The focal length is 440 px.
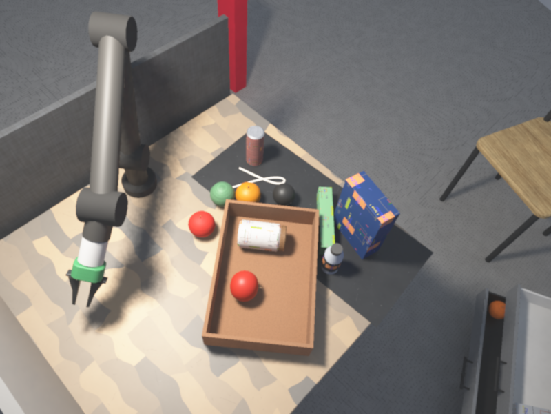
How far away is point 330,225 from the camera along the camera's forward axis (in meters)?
1.229

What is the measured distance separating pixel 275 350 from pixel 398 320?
1.059 m

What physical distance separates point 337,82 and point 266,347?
2.074 metres

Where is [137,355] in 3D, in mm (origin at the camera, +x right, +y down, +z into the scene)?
(-332, 356, 1054)

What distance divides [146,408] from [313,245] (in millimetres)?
560

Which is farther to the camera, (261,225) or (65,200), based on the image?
(65,200)

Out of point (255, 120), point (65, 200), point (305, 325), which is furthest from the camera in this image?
point (255, 120)

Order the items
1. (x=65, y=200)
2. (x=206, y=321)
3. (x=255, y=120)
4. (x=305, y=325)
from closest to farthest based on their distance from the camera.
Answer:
(x=206, y=321), (x=305, y=325), (x=65, y=200), (x=255, y=120)

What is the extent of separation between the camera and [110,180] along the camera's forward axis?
0.922 meters

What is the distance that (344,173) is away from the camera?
236.9 cm

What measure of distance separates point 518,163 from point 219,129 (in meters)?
1.304

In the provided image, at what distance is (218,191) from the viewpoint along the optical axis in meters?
1.236

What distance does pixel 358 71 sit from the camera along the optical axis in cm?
281.4

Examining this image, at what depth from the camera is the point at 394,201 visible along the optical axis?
2.294 metres

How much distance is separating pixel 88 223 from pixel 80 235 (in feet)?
1.081

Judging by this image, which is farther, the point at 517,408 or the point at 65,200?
the point at 517,408

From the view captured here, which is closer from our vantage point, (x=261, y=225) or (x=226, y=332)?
(x=226, y=332)

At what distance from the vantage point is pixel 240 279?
1090 mm

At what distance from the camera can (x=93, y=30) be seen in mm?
947

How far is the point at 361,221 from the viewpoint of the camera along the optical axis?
1141mm

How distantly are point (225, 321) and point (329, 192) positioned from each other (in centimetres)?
47.5

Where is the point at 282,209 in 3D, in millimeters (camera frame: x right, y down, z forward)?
(18, 7, 1218)

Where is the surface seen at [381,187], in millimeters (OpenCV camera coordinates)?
(568, -105, 2337)
